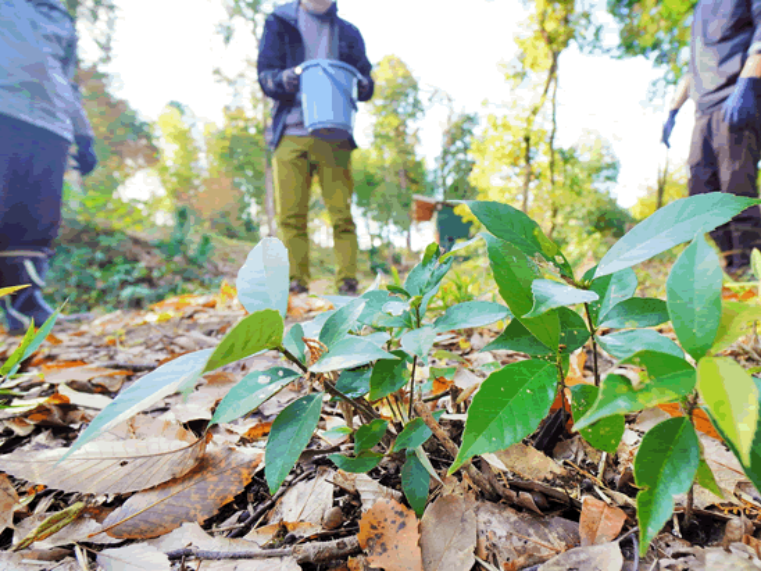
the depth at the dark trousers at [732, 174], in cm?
188cm
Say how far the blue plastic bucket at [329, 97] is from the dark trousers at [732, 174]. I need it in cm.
163cm
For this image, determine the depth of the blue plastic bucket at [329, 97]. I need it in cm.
190cm
